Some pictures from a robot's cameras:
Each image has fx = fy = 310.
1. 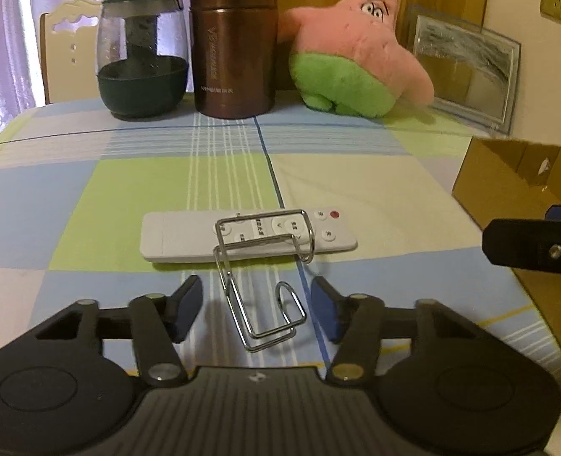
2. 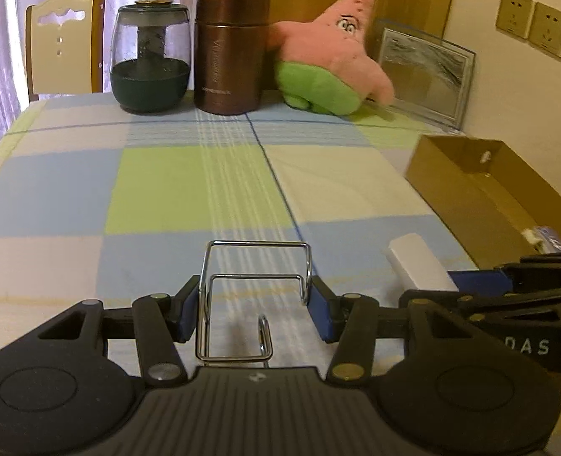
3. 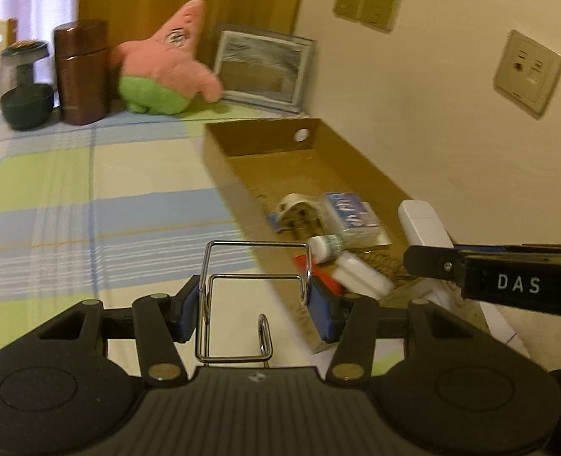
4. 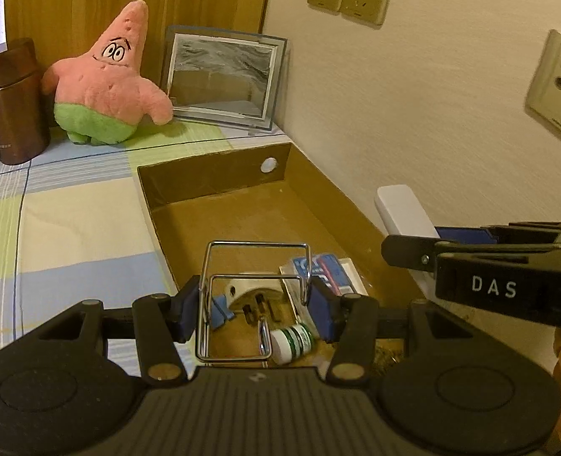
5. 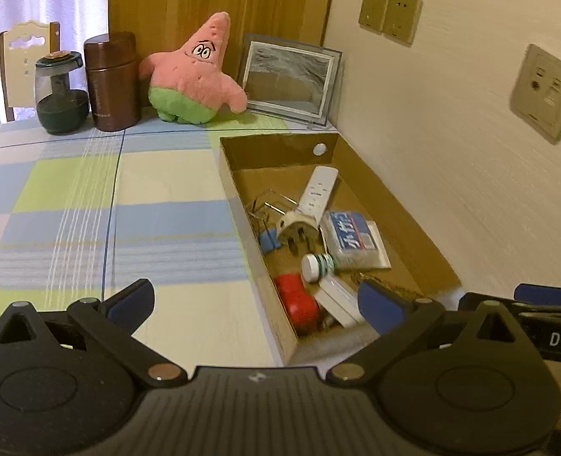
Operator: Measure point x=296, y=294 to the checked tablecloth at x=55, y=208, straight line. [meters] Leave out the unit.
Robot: 0.372
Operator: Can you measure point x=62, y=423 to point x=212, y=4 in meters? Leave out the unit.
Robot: 0.710
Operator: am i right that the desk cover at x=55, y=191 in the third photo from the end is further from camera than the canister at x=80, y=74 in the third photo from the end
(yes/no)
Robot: No
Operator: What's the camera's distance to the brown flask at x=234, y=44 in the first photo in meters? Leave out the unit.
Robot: 0.312
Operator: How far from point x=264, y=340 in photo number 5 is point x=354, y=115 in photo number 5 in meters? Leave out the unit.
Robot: 0.495
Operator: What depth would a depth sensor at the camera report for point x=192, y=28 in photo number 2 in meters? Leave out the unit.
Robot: 0.375
